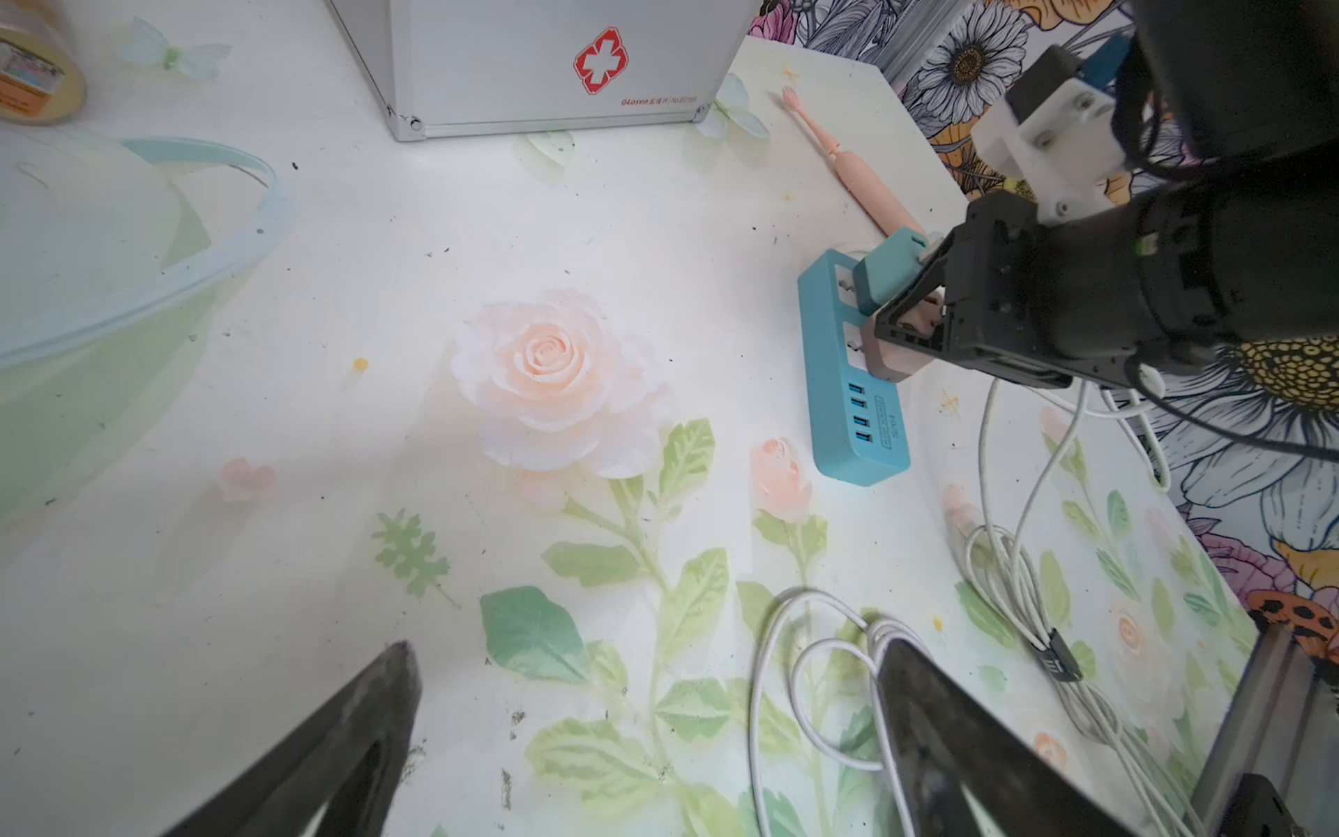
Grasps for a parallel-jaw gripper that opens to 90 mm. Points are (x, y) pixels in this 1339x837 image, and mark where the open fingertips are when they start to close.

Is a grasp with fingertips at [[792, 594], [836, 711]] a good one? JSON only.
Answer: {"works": true}

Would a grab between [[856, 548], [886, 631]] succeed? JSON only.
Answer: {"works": false, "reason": "slips"}

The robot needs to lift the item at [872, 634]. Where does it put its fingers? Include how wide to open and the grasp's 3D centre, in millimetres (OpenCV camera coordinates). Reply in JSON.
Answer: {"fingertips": [[808, 600], [854, 702]], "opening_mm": 50, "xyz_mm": [93, 122, 249]}

